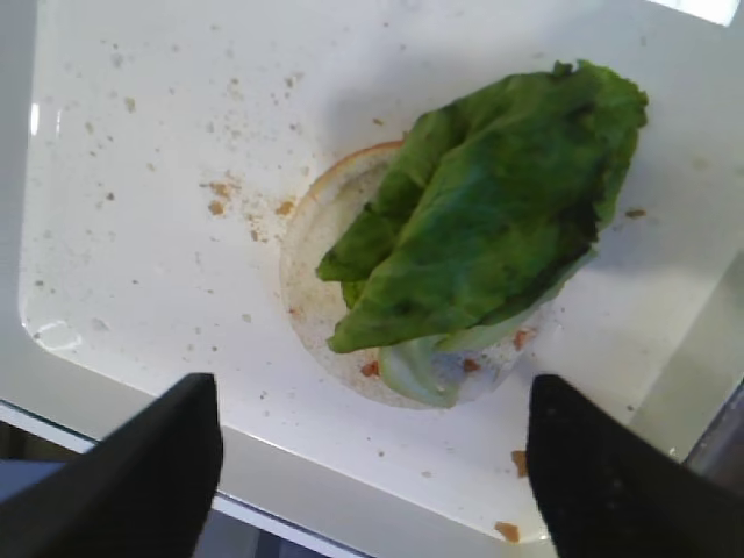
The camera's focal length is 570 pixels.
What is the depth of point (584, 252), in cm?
14.8
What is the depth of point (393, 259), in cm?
14.4
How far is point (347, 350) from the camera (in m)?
0.154
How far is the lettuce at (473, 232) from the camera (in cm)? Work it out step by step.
Real size ≈ 10.4 cm
Opposite edges: (379, 369), (591, 63)
Size in pixels = sqrt((591 - 379)^2 + (369 - 63)^2) = 372 px
Depth = focal length * real size / size in pixels = 570 * 10.4 / 372 = 15.9 cm
